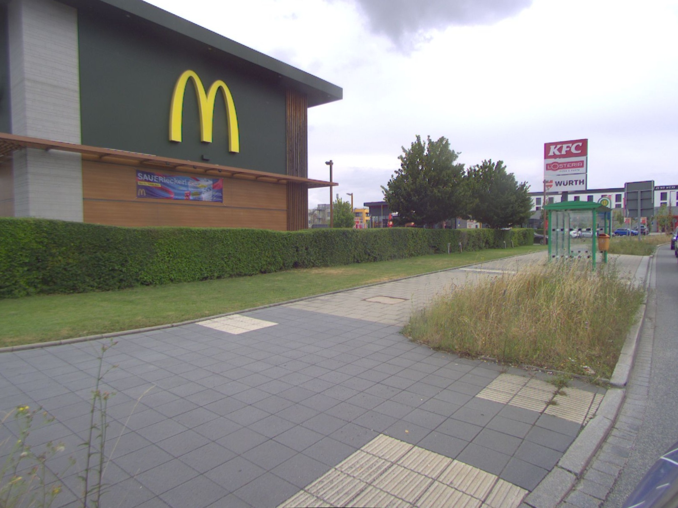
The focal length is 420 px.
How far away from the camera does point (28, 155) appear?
13.3 meters

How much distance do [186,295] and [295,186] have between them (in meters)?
14.3

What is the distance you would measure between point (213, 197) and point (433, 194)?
11.1 metres

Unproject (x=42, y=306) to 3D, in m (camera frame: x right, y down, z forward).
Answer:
(-5.42, 0.93, 7.66)

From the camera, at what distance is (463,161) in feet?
75.8

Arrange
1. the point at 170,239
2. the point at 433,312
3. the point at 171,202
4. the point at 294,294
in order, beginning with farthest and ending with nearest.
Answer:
1. the point at 171,202
2. the point at 170,239
3. the point at 294,294
4. the point at 433,312

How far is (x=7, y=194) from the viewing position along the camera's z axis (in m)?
14.8

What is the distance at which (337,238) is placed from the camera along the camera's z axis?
15905 millimetres

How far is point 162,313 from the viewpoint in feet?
23.3

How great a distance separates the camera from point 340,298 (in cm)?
912

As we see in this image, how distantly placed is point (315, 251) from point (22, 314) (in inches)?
369

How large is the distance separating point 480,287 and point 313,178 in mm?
15645

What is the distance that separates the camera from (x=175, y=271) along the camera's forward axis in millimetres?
11001

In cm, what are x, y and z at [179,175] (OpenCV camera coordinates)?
(-662, -317, 1745)

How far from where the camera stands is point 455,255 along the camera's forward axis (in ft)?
67.5

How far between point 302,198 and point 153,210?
28.0 ft

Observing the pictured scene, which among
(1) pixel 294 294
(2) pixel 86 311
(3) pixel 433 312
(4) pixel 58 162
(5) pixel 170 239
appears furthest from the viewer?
(4) pixel 58 162

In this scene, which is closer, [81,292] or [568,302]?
[568,302]

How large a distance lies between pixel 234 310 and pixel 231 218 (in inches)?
494

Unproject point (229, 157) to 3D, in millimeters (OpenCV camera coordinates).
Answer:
(-5047, -4309, 19359)

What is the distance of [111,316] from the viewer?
22.3ft

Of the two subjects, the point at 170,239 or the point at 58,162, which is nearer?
the point at 170,239

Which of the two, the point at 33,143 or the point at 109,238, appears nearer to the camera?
the point at 109,238
